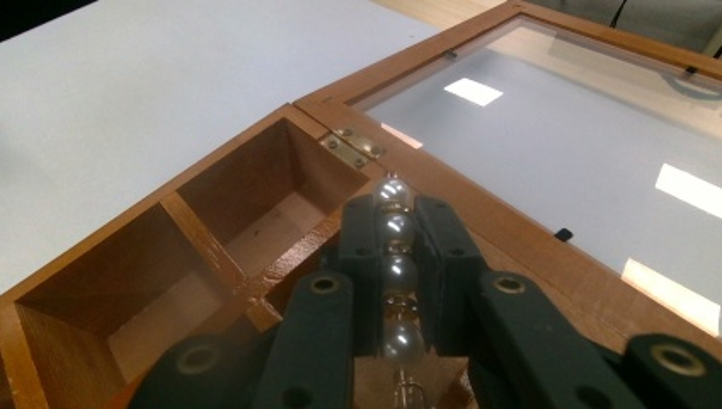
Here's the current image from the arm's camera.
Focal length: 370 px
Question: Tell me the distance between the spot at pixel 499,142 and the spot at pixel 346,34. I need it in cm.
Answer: The spot at pixel 499,142 and the spot at pixel 346,34 sit about 15.7 cm from each other.

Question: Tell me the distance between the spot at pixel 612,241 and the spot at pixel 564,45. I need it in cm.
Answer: The spot at pixel 612,241 and the spot at pixel 564,45 sit about 13.6 cm from each other.

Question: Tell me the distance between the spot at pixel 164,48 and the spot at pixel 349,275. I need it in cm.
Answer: The spot at pixel 164,48 and the spot at pixel 349,275 sit about 32.3 cm from each other.

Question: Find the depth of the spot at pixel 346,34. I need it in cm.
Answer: The spot at pixel 346,34 has a depth from the camera of 29.1 cm.

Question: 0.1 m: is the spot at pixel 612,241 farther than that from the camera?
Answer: Yes

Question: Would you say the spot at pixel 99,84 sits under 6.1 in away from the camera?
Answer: No

